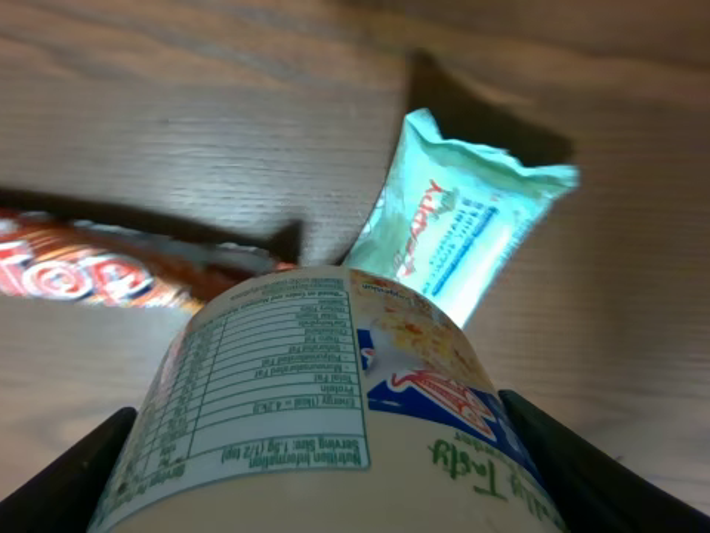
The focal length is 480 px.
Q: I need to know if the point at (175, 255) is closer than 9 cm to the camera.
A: No.
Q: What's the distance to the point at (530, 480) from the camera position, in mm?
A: 68 mm.
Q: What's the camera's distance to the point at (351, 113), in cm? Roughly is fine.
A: I'd estimate 21 cm.
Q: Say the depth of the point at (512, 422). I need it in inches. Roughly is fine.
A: Maybe 3 in.
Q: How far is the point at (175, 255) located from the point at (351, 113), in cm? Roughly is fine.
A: Estimated: 11 cm.
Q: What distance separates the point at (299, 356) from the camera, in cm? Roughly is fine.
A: The camera is 7 cm from the point at (299, 356).
